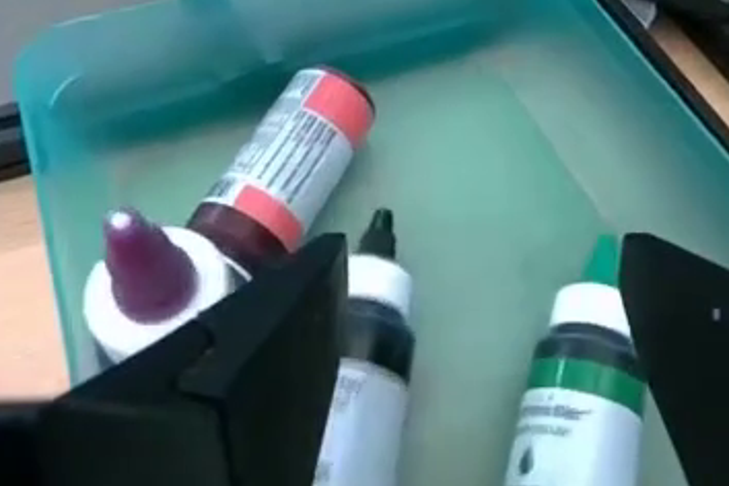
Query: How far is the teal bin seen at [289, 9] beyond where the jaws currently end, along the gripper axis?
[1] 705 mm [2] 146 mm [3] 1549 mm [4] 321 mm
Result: 2
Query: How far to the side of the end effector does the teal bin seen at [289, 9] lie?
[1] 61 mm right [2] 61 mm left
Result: 2
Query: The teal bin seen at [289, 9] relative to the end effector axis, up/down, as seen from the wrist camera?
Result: 18 mm up
